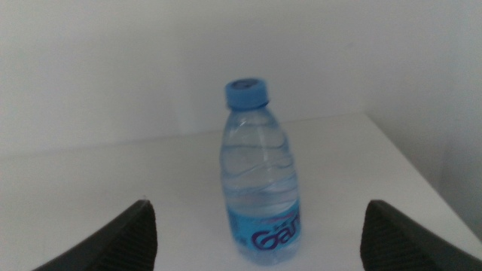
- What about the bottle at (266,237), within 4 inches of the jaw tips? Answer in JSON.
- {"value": false}
